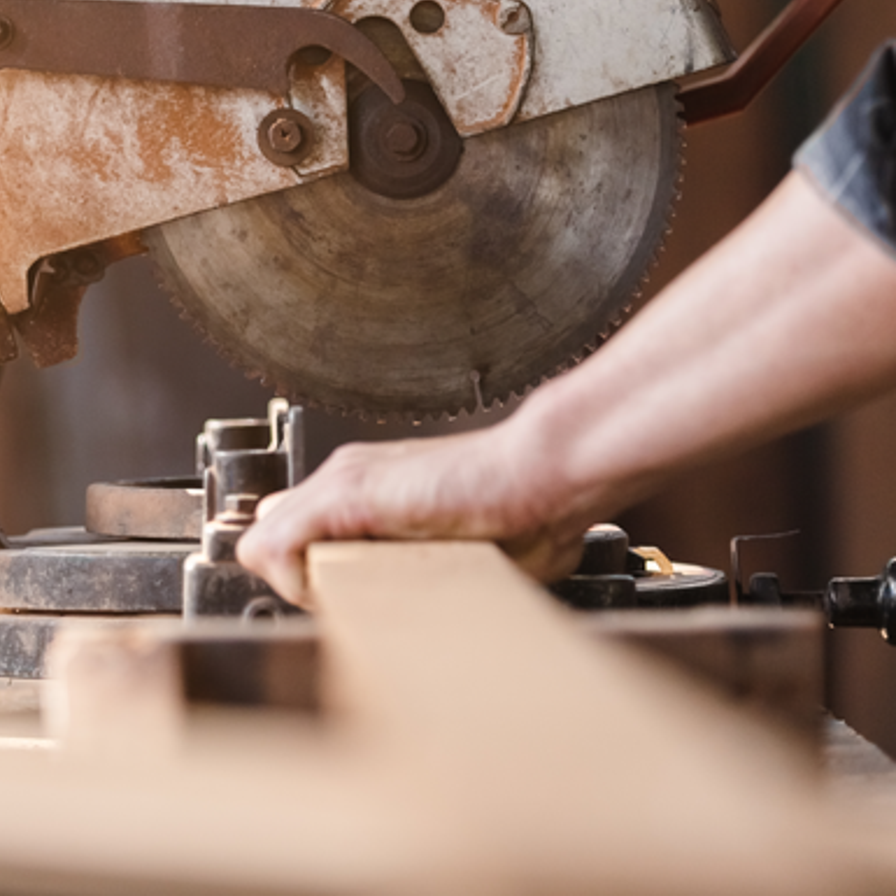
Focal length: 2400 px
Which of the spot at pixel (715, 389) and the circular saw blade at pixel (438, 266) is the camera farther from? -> I'd go with the circular saw blade at pixel (438, 266).
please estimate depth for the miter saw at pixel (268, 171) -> 119.2 centimetres from the camera.
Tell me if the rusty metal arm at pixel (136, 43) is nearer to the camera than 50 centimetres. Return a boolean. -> false
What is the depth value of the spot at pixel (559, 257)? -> Its depth is about 119.0 centimetres.
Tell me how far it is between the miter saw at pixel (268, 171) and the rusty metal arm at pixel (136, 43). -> About 9.1 centimetres.
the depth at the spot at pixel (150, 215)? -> Around 119.9 centimetres.
